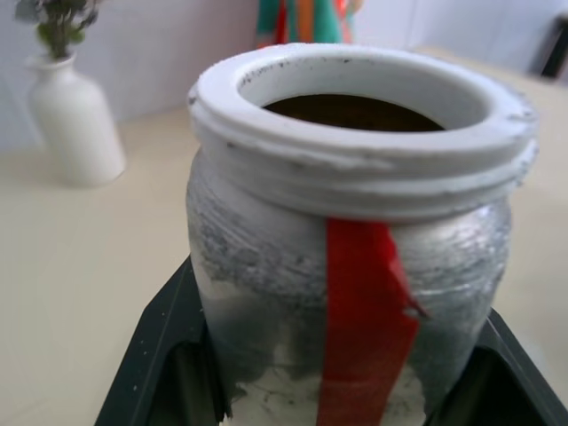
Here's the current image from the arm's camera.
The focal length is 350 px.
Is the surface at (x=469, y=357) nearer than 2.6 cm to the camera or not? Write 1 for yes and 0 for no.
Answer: 0
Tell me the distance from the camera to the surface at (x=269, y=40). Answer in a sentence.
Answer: The z-distance from the camera to the surface at (x=269, y=40) is 53.9 cm.
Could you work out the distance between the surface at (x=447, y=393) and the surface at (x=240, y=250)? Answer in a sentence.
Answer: The distance from the surface at (x=447, y=393) to the surface at (x=240, y=250) is 4.6 cm.
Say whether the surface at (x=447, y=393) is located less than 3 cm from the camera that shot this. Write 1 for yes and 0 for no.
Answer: 0
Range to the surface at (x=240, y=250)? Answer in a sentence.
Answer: From where the picture was taken, the surface at (x=240, y=250) is about 5.7 cm away.
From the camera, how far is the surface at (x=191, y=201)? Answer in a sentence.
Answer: The camera sees the surface at (x=191, y=201) at a depth of 6.0 cm.
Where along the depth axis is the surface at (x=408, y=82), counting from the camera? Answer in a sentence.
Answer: The image puts the surface at (x=408, y=82) at a depth of 6.2 cm.
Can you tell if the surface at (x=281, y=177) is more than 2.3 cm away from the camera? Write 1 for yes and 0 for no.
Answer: 1
